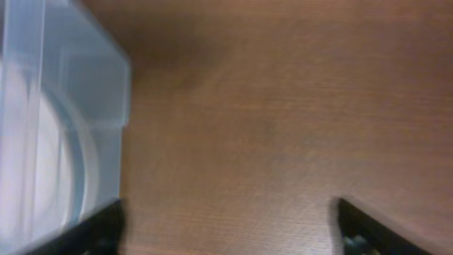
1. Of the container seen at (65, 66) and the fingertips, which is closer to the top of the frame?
The container seen at (65, 66) is nearer the top of the frame than the fingertips.
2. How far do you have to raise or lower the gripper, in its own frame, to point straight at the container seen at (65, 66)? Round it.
Offset is 0.03 m up.
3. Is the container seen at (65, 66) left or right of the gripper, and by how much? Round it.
Approximately 0.17 m to the left.
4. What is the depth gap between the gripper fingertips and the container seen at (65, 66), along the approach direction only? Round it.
Around 0.17 m to go.
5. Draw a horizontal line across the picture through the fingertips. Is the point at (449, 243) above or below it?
The point at (449, 243) appears below the fingertips in the picture.
